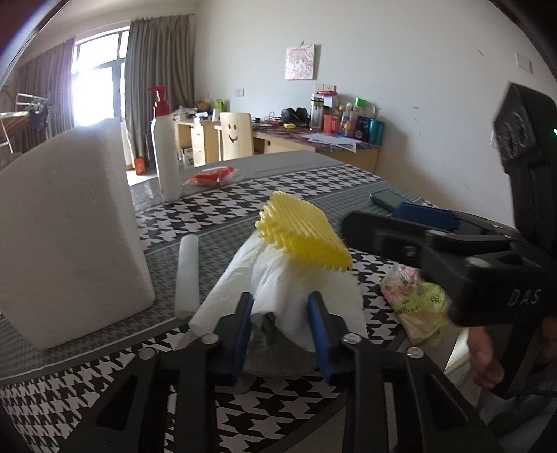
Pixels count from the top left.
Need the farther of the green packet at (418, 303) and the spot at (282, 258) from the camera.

green packet at (418, 303)

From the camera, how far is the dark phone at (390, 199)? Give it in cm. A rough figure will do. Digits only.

36

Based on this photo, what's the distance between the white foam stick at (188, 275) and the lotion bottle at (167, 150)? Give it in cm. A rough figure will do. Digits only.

21

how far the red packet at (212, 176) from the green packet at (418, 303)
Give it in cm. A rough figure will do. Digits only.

37

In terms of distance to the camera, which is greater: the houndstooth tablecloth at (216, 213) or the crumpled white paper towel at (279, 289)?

houndstooth tablecloth

